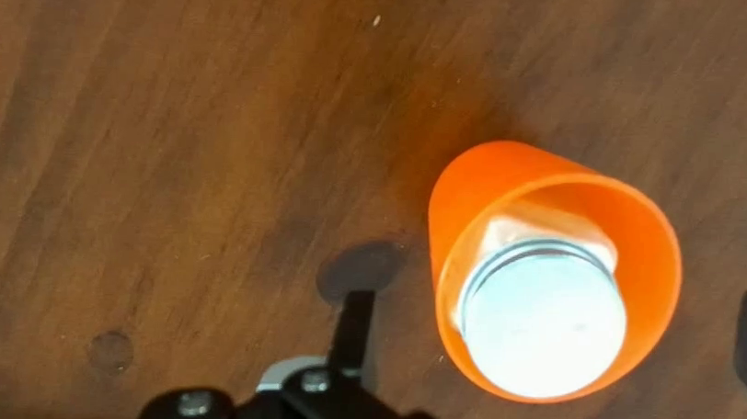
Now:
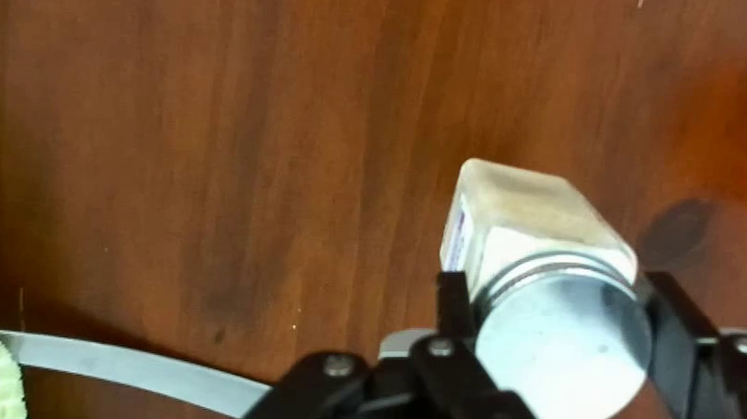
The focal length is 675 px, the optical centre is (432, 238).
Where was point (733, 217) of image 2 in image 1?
[424, 272]
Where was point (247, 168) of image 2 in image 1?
out of view
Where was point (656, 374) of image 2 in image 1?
on the gripper
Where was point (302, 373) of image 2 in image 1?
on the gripper
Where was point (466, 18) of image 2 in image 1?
out of view
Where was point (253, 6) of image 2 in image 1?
out of view
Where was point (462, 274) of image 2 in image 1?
moved
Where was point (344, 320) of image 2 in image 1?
out of view
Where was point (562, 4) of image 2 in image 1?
out of view
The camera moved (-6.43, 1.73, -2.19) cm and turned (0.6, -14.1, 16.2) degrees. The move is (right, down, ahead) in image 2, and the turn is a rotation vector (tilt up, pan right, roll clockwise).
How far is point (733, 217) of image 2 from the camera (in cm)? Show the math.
Match in image 1: (424, 272)
Lens distortion: small
With the camera's turn undone = (424, 272) rotated by (-0.6, 14.1, -16.2) degrees = (602, 257)
Parallax in x = 602 − 733 = -131 px
Pixels from centre = 602 − 432 = 170 px
Depth = (focal length × move right − pixels from centre × move ahead) ÷ parallax = (675 × (-6.43) − 170 × (-2.19)) ÷ (-131) = (-4340.25 − (-372.3)) ÷ (-131) = -3967.95 ÷ (-131) = 30.3 cm
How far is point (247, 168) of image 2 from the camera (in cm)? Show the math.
Match in image 1: out of view, so can't triangulate
Depth by eye ≈ 28.6 cm
